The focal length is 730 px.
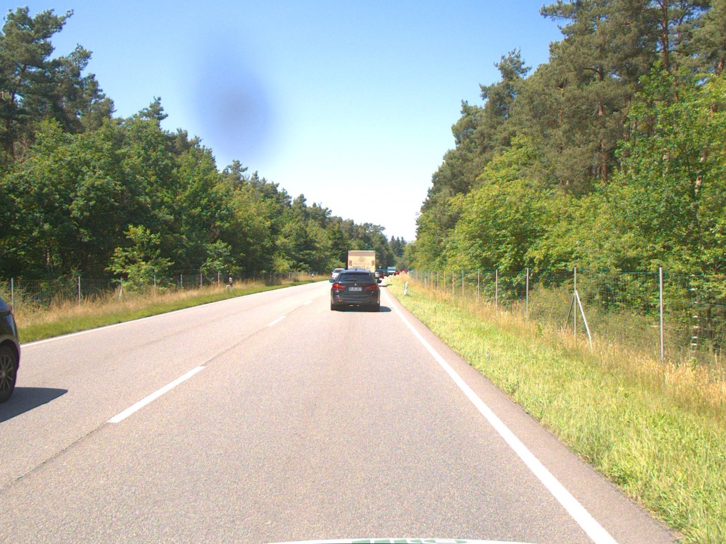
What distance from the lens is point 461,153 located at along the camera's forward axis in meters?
79.8

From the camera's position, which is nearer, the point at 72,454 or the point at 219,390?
the point at 72,454

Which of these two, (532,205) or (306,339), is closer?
(306,339)

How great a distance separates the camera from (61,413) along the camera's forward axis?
25.6ft

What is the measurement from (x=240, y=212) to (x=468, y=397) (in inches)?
2327

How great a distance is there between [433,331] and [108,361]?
8705 mm

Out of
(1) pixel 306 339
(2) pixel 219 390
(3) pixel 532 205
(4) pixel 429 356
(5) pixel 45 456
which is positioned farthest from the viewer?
(3) pixel 532 205

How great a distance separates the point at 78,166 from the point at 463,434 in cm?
4187

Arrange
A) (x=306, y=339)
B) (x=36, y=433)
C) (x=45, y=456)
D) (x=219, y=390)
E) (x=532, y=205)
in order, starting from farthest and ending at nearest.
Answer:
1. (x=532, y=205)
2. (x=306, y=339)
3. (x=219, y=390)
4. (x=36, y=433)
5. (x=45, y=456)

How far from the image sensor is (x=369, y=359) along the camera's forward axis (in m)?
12.7

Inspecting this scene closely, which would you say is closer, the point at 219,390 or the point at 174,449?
the point at 174,449

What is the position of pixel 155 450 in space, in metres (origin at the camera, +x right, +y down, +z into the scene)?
(-1.74, 1.43, 6.17)

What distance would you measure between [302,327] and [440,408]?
11.5 meters

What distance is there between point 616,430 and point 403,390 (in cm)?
340

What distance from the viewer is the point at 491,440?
664 centimetres

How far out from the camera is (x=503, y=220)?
37.7 metres

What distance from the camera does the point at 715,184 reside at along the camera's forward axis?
19.1 meters

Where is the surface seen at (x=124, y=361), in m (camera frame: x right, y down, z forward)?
(-3.88, 1.39, 11.96)

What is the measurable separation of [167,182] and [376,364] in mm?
47012

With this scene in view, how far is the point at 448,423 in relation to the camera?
736cm

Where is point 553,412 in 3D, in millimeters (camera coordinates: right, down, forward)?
(2000, 1414, 7695)

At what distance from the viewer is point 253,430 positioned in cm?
694

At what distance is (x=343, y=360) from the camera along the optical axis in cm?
1247
